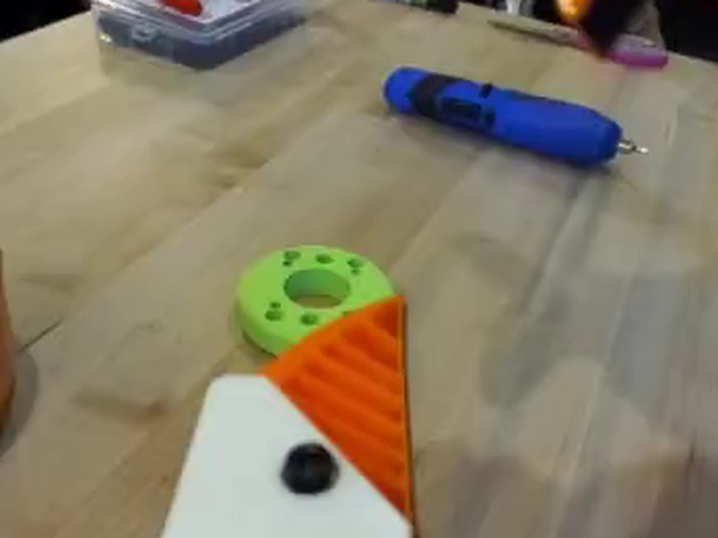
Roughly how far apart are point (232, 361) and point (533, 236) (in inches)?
9.58

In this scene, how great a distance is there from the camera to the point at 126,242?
0.489 meters

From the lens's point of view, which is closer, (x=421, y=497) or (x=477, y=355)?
(x=421, y=497)

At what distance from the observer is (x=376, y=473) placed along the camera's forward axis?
17.0 cm

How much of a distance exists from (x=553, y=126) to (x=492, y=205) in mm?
100

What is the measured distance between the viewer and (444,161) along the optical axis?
0.615 m

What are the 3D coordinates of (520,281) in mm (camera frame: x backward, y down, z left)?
(-488, 8, -107)

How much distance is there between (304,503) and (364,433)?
0.030 meters

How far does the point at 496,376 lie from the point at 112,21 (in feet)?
1.783

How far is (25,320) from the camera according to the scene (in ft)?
1.384

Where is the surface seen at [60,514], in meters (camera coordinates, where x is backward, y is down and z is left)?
(-0.324, 0.104, 0.126)

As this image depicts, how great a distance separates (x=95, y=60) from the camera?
0.720 metres

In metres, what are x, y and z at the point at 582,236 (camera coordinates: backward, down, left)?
(-0.540, -0.024, -0.164)

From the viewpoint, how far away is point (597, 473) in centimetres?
36.1

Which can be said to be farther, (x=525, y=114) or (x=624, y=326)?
(x=525, y=114)

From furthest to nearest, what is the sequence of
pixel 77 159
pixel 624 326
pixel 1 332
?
pixel 77 159 > pixel 624 326 > pixel 1 332

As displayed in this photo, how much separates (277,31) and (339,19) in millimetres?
93

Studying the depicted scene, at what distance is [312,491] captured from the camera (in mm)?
155

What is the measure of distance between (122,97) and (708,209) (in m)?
0.495

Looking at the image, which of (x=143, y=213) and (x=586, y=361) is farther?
(x=143, y=213)

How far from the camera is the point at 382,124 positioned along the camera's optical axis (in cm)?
66.4

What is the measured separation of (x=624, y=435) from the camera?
38.3cm

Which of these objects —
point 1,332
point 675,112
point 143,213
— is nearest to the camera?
point 1,332
